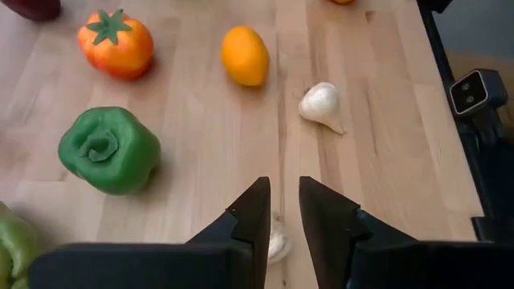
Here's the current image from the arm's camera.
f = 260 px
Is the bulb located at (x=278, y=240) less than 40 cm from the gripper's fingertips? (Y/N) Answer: Y
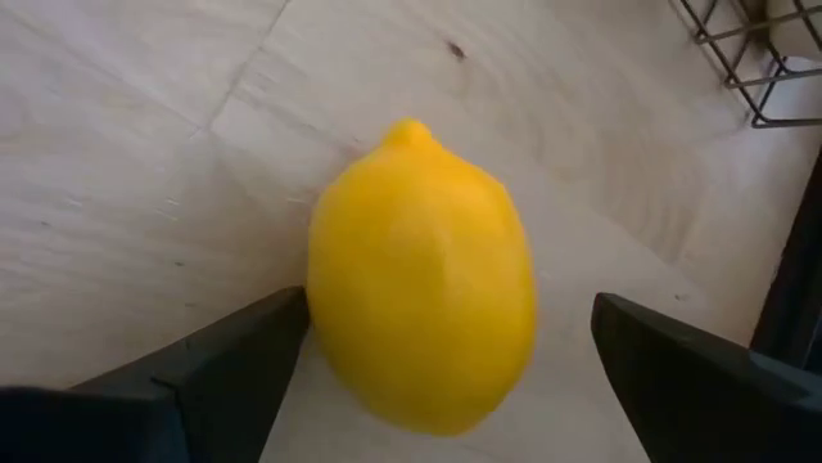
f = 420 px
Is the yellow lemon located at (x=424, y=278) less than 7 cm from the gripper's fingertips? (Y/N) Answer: Y
